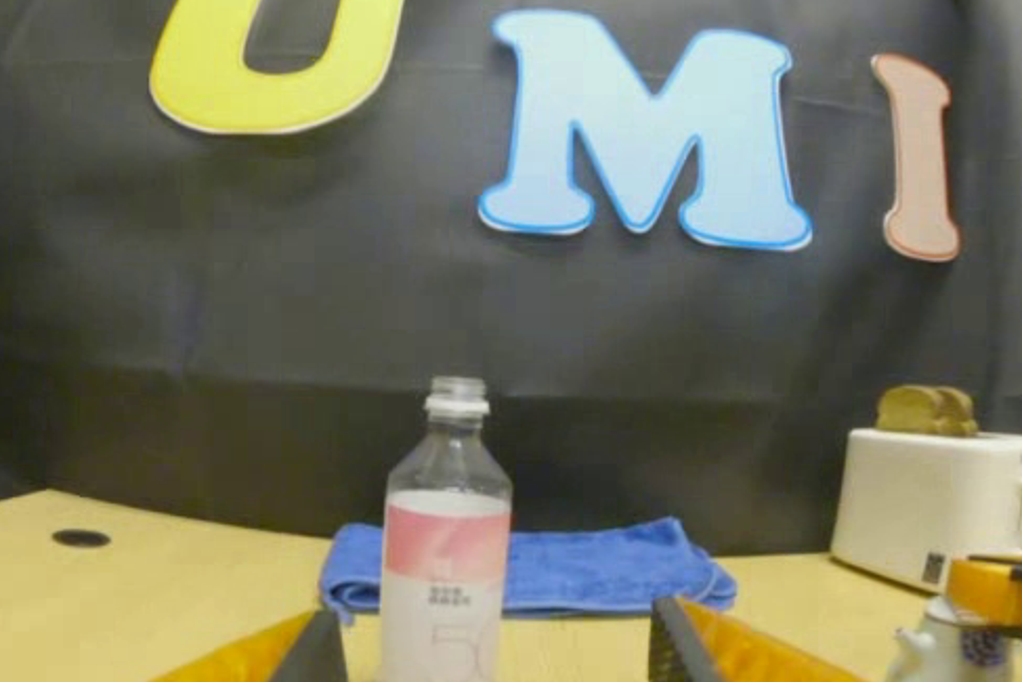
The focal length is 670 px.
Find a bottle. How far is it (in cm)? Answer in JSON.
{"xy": [450, 487], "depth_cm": 29.7}
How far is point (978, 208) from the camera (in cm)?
73.7
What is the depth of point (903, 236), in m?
0.712
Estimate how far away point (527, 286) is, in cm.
66.8
